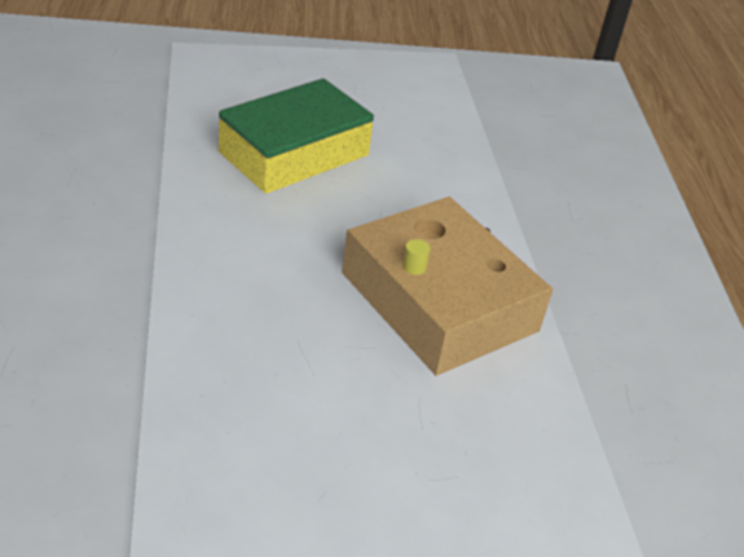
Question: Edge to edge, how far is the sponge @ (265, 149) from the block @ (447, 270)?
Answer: 8.8 cm

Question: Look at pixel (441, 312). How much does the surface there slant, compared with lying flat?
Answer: 0 degrees

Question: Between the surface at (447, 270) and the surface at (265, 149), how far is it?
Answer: 15.3 cm

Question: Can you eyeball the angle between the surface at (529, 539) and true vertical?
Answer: 90 degrees

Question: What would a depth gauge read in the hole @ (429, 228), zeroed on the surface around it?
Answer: 1.0 cm

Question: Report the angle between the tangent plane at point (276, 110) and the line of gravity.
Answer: 90 degrees

